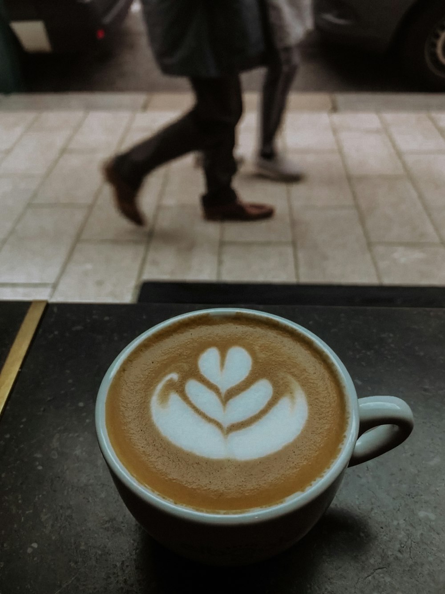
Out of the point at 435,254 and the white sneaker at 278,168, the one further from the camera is the white sneaker at 278,168.
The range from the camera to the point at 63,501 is 1.23 m.
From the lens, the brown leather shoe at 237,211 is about 3.08 m away.
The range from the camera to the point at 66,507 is 1.22 m.
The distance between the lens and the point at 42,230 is 3.09 m.
